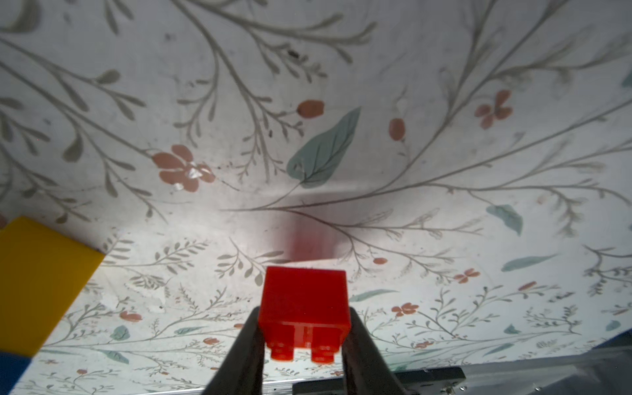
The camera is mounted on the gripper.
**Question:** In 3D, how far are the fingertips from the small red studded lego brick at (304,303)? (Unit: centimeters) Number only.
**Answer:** 1.7

